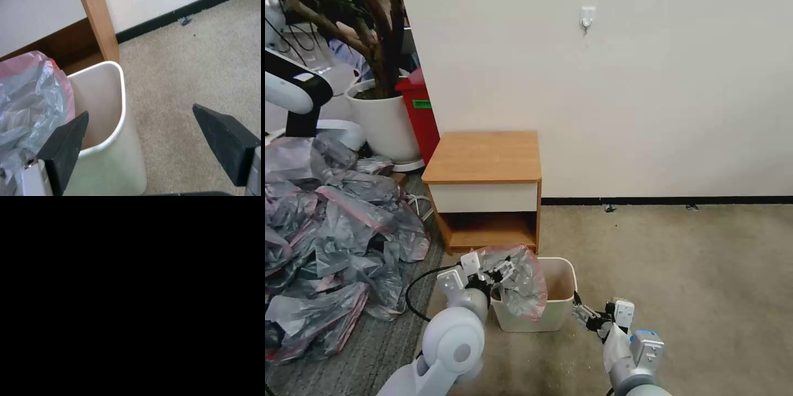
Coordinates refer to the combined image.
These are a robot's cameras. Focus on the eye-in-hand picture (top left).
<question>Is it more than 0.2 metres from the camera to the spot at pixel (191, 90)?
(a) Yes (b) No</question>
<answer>(a) Yes</answer>
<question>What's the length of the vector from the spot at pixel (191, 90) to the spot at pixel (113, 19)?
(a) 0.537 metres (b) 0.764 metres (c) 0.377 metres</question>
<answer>(a) 0.537 metres</answer>
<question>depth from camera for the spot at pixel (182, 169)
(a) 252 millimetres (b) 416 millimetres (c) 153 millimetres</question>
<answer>(b) 416 millimetres</answer>
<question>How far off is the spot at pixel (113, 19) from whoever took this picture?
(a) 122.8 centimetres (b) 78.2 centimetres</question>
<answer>(b) 78.2 centimetres</answer>
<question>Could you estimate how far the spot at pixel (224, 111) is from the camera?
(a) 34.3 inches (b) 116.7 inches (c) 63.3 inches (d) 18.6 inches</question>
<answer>(d) 18.6 inches</answer>
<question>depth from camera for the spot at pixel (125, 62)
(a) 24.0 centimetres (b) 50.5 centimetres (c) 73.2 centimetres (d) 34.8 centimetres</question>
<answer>(c) 73.2 centimetres</answer>
